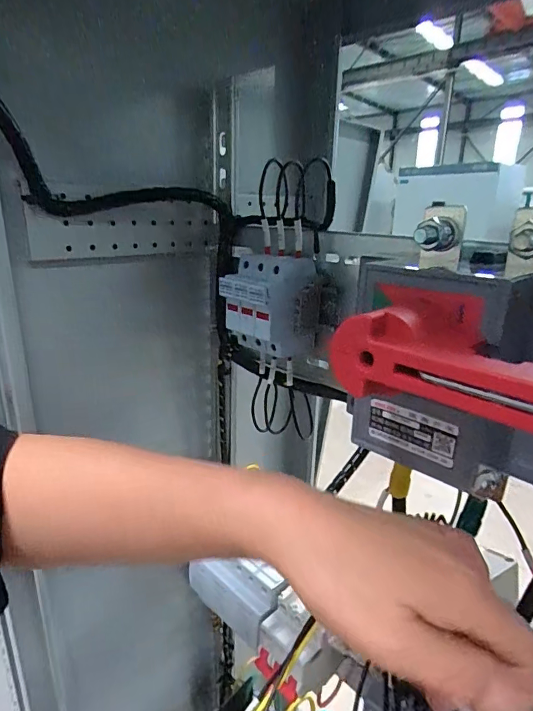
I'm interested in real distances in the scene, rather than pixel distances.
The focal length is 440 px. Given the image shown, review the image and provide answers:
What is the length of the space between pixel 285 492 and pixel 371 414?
7.0 cm

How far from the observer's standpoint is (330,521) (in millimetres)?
215

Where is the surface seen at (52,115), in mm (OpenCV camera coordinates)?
(-163, -183, 337)

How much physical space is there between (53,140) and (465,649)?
45.8 cm

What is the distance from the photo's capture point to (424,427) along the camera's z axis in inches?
9.35

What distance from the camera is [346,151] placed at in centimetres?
62.9

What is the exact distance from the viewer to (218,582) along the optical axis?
0.45 meters

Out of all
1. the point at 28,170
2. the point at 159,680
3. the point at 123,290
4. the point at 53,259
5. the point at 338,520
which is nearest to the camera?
the point at 338,520

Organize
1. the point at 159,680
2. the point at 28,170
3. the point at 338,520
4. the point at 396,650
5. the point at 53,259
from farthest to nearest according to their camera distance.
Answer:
the point at 159,680 → the point at 53,259 → the point at 28,170 → the point at 338,520 → the point at 396,650

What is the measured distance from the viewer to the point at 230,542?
23.1 centimetres

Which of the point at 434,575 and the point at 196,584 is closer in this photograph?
the point at 434,575

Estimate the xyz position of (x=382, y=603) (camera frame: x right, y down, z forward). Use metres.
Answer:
(0.050, 0.108, 0.191)

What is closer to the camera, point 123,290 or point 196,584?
point 123,290

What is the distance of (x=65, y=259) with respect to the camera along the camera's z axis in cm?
35.9

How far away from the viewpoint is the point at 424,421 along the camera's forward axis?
23.7 centimetres

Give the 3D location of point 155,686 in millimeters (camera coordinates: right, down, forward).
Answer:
(-145, 431, 575)

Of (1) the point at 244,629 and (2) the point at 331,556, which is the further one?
(1) the point at 244,629

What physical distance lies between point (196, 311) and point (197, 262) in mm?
54

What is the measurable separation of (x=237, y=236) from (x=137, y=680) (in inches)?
22.23

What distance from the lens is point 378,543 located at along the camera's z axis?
20.9cm

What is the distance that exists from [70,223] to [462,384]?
313mm

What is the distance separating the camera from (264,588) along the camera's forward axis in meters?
0.42

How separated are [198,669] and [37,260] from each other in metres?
0.57
